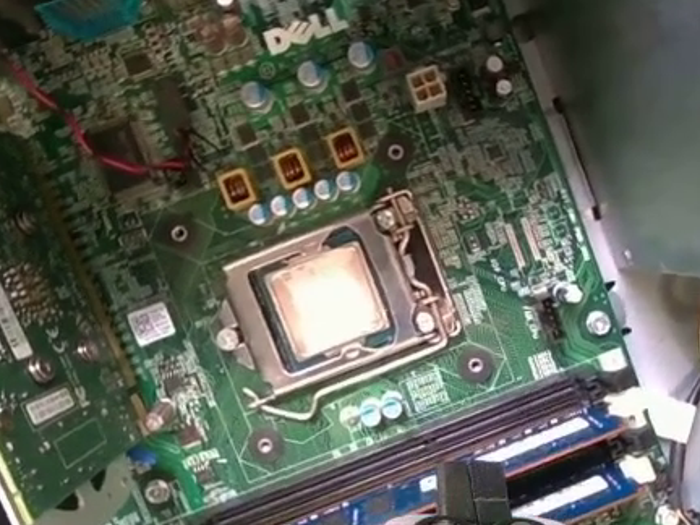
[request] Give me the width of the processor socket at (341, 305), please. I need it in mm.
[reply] approximately 51 millimetres
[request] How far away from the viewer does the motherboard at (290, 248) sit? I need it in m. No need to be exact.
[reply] approximately 0.21 metres
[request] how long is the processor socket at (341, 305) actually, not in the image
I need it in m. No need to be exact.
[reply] approximately 0.07 metres
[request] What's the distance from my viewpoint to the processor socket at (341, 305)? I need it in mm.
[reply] approximately 207 millimetres
